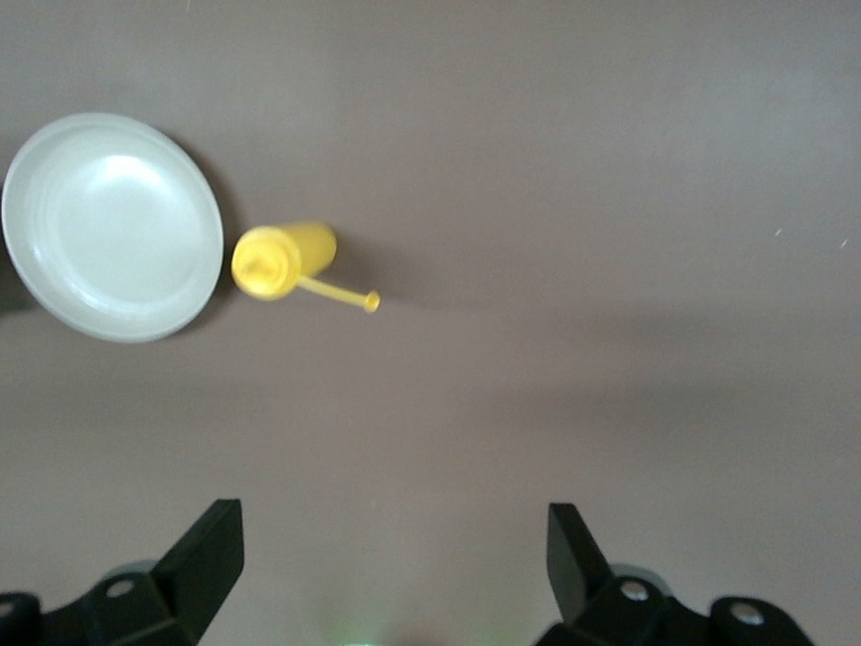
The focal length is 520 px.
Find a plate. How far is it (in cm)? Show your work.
Pixel: (112, 221)
Endpoints: (112, 115), (112, 339)
Size in the image = 339 - 115 = 224 px
Actual size ≈ 20.6 cm
Distance from the camera = focal length · actual size / size in the image = 520 · 20.6 / 224 = 47.8 cm
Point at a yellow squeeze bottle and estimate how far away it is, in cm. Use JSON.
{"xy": [276, 259], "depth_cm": 35.7}
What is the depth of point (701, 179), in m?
0.469
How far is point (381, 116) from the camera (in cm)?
45.6
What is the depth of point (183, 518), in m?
0.578
